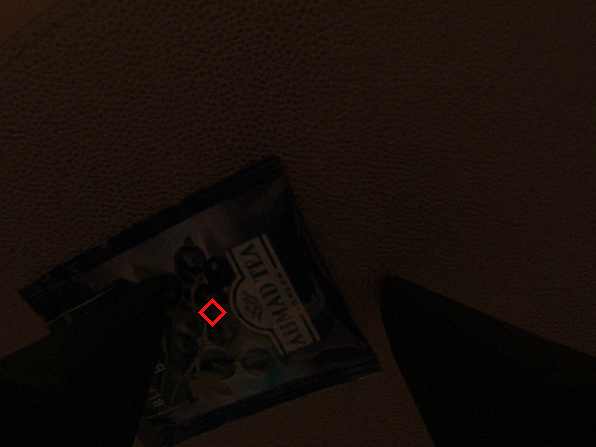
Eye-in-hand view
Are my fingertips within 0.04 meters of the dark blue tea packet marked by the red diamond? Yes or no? yes
